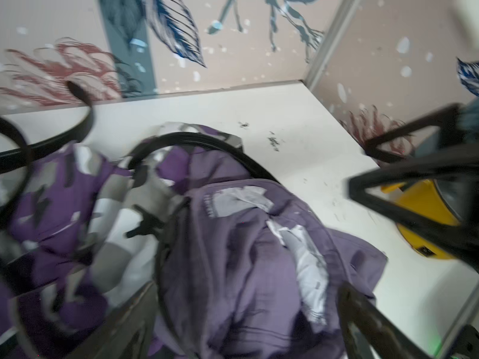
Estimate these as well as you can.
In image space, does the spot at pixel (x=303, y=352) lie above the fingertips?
No.

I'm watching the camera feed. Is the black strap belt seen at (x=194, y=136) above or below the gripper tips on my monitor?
Above.

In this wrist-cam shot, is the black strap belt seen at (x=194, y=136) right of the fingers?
No.

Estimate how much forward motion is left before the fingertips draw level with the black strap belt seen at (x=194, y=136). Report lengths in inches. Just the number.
11.5

